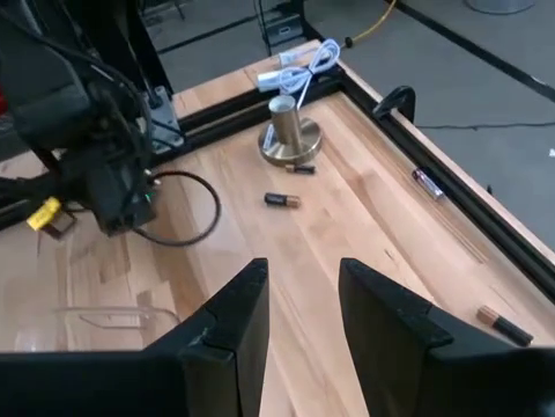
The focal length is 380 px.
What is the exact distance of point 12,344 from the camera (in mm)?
449

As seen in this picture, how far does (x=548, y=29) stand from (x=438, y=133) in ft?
3.51

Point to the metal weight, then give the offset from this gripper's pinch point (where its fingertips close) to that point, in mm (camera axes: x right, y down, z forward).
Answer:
[290,130], offset (9, -131, 432)

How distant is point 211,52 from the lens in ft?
8.30

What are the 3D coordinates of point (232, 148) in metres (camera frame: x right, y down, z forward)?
(-0.072, -0.096, 0.606)

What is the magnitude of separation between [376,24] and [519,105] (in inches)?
43.34

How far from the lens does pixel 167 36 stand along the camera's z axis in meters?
2.80

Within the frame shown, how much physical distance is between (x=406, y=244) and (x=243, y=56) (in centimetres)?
226.2

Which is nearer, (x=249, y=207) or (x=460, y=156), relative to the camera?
(x=249, y=207)

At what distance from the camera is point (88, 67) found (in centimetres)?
32.9

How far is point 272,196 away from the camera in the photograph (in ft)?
1.69

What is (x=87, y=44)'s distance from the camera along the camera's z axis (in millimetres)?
968

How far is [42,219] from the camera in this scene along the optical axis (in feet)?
1.43

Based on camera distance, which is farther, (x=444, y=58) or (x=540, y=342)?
(x=444, y=58)

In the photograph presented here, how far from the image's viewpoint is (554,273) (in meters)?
0.38

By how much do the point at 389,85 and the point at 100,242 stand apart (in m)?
1.87

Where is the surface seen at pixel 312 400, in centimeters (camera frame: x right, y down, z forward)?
(3.3, 18.2, 35.6)
